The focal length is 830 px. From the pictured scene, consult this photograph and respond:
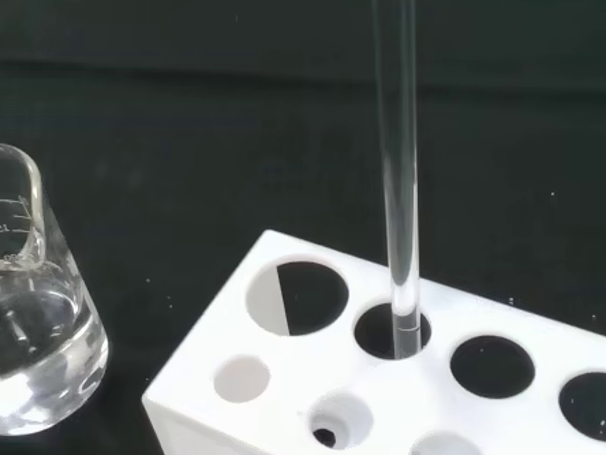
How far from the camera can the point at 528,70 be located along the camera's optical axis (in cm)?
45.9

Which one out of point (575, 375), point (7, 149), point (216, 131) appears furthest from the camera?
point (216, 131)

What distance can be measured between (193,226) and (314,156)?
0.074 m

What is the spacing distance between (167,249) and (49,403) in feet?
0.316

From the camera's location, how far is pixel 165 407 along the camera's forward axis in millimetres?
227

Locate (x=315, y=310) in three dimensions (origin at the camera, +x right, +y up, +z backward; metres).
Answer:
(0.004, -0.027, -0.272)

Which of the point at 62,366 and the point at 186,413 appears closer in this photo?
the point at 186,413

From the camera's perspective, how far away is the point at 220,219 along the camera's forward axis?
1.319 ft

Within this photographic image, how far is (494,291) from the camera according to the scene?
0.356 m

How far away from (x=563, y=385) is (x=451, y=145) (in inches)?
8.55

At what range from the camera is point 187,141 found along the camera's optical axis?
0.446 m

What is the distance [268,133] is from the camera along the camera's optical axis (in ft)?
1.459

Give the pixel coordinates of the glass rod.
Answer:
[396, 122]

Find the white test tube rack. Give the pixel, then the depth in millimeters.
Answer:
(478, 424), 215 millimeters

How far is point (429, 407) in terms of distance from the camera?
219mm

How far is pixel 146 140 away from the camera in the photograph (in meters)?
0.451

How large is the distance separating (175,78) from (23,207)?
19.0 cm

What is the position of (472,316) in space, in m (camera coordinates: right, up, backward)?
(0.048, -0.025, -0.238)

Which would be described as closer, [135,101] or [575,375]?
[575,375]
